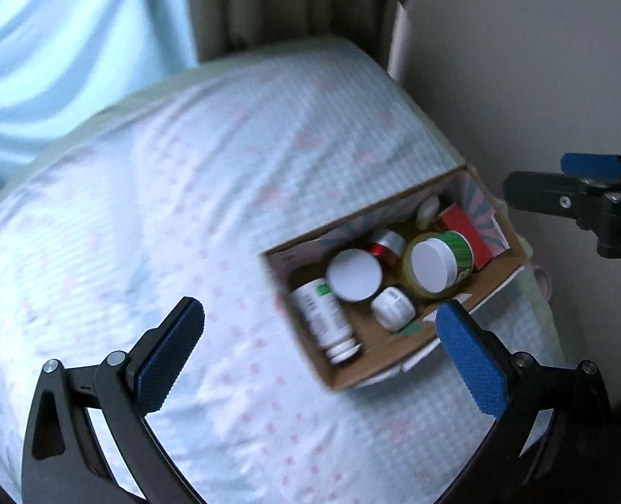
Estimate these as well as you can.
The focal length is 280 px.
Query: Can you tell if pixel 481,312 is closer to the camera than pixel 224,33? Write 1 for yes and 0 for no.
Result: 1
Query: Find the distance between pixel 267,228 and pixel 281,252. Reply in plain English.
Result: Measured point to point, pixel 267,228 and pixel 281,252 are 116mm apart.
Query: I'd like the distance from the camera to pixel 346,179. Reply in plain English.
Result: In this image, the depth of pixel 346,179 is roughly 421mm.
Query: What's the depth to pixel 284,213? Reply in plain English.
Result: The camera's distance to pixel 284,213 comes out to 406mm.
